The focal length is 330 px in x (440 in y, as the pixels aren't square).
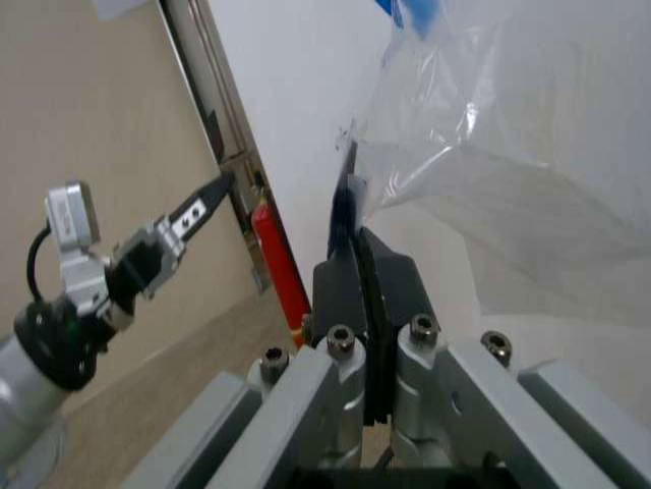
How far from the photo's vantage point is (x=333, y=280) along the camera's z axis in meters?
0.114

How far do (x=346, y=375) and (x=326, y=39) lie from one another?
650 mm

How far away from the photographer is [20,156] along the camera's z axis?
1.614m

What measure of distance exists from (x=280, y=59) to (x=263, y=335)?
3.279 ft

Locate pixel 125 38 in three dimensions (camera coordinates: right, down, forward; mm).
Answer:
(-1037, -822, 1721)

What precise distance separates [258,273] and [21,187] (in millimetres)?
1274

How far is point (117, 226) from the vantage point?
1.849 meters

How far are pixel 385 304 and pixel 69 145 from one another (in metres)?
2.065

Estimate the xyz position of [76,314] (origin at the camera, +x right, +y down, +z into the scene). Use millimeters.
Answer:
(-203, 42, 270)

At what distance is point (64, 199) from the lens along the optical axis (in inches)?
10.49

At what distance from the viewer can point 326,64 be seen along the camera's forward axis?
0.667 metres

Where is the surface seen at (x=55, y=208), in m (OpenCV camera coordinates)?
(-0.216, -0.023, 0.264)

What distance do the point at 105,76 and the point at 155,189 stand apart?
0.494 meters

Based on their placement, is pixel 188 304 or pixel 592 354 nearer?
pixel 592 354

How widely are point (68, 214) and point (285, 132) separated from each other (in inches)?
24.90

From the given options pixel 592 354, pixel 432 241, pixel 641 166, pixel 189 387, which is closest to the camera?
pixel 641 166

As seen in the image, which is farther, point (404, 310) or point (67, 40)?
point (67, 40)

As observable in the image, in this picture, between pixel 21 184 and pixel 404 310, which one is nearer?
pixel 404 310

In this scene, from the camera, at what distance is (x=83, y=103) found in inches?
65.37

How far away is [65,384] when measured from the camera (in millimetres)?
268

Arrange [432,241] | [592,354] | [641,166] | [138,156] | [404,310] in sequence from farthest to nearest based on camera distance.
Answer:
[138,156] → [432,241] → [592,354] → [641,166] → [404,310]

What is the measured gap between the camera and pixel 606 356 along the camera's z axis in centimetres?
45.3

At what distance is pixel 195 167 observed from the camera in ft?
6.644
